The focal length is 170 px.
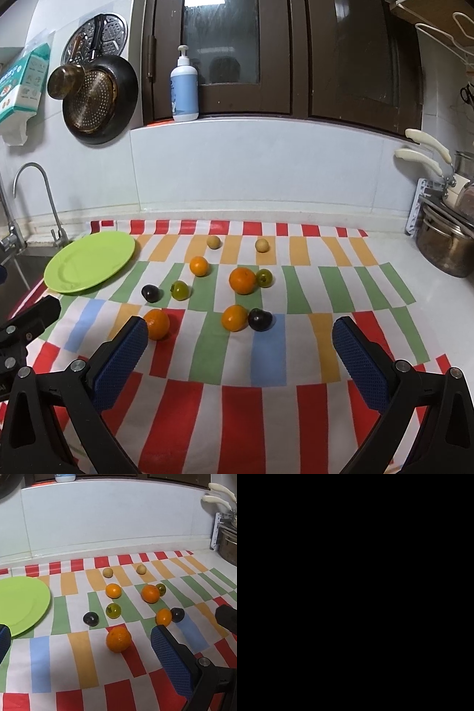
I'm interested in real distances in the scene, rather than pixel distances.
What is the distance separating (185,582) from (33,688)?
423 millimetres

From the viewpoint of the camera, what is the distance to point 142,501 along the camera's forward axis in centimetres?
47.1

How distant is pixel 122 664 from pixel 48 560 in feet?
1.175

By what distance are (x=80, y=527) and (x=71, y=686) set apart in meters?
0.404

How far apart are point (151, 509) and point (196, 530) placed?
24.3 centimetres

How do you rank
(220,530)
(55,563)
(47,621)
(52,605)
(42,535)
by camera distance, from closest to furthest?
(47,621) < (52,605) < (42,535) < (55,563) < (220,530)

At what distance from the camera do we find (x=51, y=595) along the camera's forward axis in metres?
0.371

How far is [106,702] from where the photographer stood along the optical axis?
194 millimetres

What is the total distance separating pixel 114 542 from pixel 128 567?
0.305ft

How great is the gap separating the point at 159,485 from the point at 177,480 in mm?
156

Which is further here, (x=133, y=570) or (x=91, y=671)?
(x=133, y=570)

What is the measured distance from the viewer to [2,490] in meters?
0.286

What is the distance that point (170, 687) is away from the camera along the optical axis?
215 millimetres

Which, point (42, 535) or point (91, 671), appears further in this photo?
point (42, 535)

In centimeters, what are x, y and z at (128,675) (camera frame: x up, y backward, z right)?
(-12.1, -23.0, 1.9)

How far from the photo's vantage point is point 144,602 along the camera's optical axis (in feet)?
1.217

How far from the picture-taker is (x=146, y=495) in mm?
462

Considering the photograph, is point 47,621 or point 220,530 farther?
point 220,530

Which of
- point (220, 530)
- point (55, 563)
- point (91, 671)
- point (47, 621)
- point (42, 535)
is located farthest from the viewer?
point (220, 530)

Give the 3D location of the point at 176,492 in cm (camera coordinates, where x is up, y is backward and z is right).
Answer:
(32.9, -48.8, 21.7)

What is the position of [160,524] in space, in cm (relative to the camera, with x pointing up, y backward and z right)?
(22.7, -53.8, 15.4)

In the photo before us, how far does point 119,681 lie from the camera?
0.222 m

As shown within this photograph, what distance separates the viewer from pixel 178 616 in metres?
0.313
